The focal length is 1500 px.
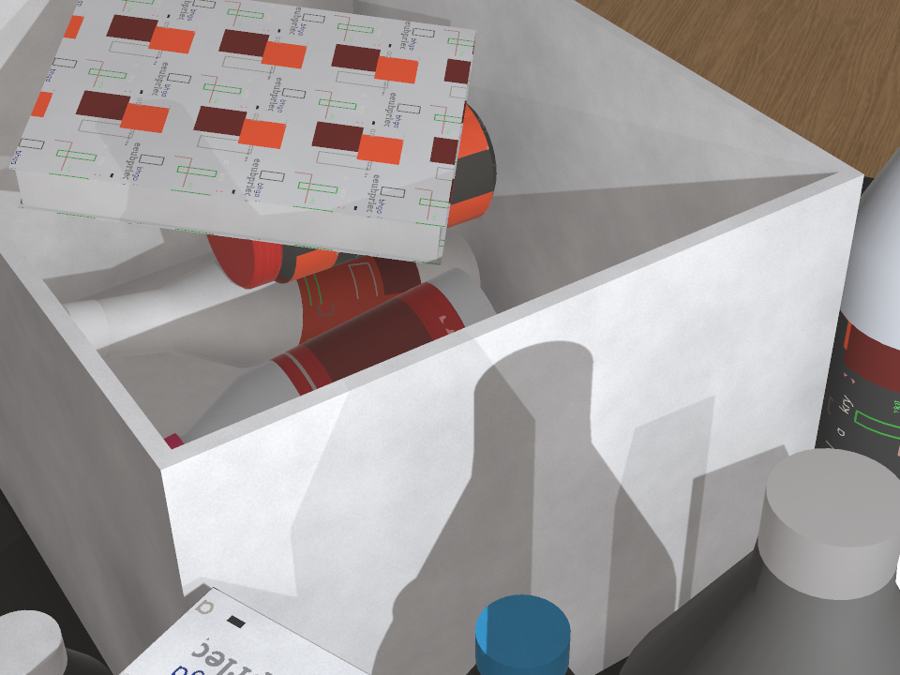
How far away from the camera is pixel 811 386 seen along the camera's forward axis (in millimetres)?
649

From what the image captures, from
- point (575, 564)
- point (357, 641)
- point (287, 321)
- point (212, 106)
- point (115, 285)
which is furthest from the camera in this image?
point (115, 285)

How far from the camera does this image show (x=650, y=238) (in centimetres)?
71.8

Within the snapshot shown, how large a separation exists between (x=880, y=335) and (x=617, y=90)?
0.17 m

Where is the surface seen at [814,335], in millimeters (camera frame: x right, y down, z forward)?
(152, -1, 629)

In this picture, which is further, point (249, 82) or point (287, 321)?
point (287, 321)

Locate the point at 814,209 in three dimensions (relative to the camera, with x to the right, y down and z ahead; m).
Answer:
(0.141, -0.050, 0.582)

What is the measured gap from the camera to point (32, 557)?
73.5 centimetres

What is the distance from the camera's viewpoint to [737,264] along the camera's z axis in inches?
22.55

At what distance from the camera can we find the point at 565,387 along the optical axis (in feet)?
1.81

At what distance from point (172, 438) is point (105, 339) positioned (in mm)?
130

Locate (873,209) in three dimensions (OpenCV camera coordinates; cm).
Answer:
(17.0, -5.1, 60.5)

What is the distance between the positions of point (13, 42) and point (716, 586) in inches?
22.31

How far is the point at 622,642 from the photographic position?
672 millimetres

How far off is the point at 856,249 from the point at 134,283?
18.25 inches

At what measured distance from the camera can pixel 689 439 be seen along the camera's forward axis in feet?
2.02

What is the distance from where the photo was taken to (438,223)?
659 millimetres

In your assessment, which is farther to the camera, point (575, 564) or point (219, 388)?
point (219, 388)

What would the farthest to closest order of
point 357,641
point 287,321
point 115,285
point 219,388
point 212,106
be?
point 115,285 > point 219,388 > point 287,321 > point 212,106 > point 357,641

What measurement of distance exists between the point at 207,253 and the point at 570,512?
408mm

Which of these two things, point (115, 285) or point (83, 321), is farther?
point (115, 285)

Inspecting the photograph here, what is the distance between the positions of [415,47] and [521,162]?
98mm

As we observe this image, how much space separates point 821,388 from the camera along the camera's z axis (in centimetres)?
65.4
